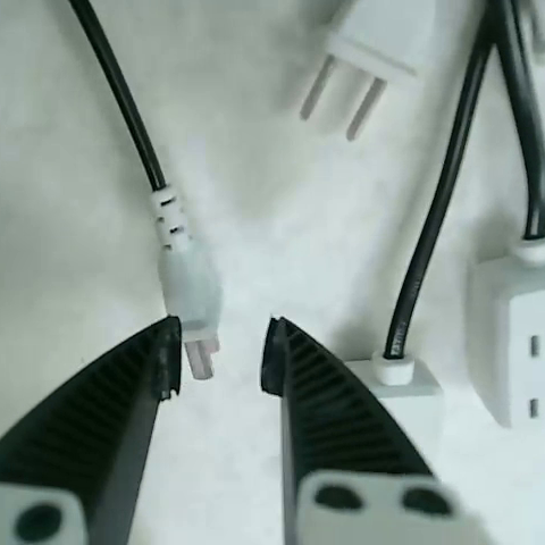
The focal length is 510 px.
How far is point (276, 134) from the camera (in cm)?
13.2
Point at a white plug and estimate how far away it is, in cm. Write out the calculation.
Location: (380, 36)
Edge pixels: (326, 48), (416, 78)
Span in pixels = sqrt((416 - 326)^2 + (78 - 48)^2) = 95 px
Physical span ≈ 2.0 cm
Distance = focal length * physical span / span in pixels = 510 * 2.0 / 95 = 10.7 cm
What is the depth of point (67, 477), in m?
0.082
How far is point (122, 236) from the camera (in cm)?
14.6
